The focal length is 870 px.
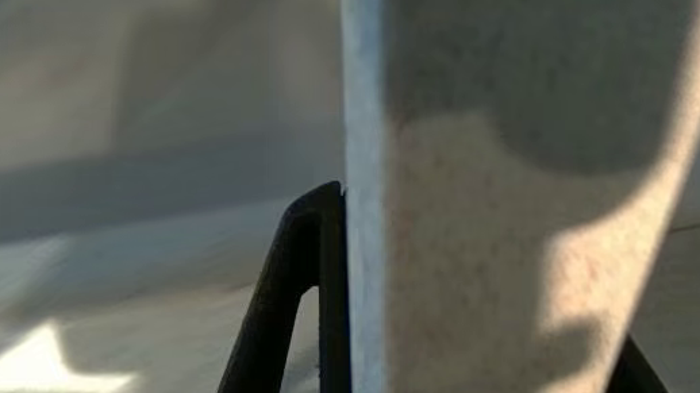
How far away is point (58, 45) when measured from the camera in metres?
0.469

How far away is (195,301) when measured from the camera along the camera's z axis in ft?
0.696

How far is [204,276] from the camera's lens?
21.4cm

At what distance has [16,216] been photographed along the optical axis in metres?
0.305

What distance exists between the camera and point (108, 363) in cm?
21.7

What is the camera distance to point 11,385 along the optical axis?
0.215 m

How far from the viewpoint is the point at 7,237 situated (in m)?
0.294
